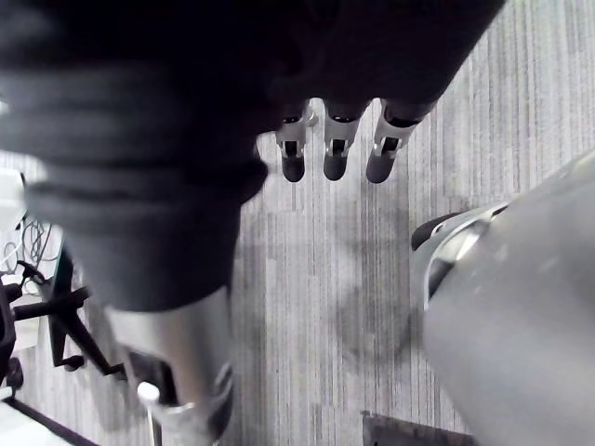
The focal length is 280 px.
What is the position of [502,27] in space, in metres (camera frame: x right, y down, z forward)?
(0.382, -0.373, 0.495)

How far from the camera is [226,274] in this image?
0.07m

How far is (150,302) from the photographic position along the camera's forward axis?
0.207ft

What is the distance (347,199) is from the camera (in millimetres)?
625

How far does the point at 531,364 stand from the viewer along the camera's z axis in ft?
0.44

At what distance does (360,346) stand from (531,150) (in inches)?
19.53

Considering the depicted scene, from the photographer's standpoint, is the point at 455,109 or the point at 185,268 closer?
the point at 185,268

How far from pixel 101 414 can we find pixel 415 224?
1.25 meters

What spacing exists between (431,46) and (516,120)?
0.59 metres

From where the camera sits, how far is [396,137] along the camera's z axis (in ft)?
0.47

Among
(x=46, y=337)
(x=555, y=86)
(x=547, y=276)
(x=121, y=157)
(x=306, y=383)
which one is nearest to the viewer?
(x=121, y=157)

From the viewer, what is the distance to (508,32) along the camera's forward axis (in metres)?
0.49

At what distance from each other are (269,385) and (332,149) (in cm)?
70.6

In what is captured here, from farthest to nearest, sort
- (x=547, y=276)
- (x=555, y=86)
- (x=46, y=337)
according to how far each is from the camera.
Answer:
(x=46, y=337)
(x=555, y=86)
(x=547, y=276)

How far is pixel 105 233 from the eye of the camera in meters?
0.05

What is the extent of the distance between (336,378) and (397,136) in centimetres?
63.8

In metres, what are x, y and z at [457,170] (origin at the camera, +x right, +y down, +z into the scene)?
(0.321, -0.123, 0.536)

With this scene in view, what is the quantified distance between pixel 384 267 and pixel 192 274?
22.97 inches

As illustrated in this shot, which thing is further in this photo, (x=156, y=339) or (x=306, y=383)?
(x=306, y=383)

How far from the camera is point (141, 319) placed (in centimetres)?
6.5

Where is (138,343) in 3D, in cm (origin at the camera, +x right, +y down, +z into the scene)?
(-3.6, 2.6, 6.8)

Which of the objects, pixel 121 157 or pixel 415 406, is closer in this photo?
pixel 121 157

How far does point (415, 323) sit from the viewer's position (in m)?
0.58
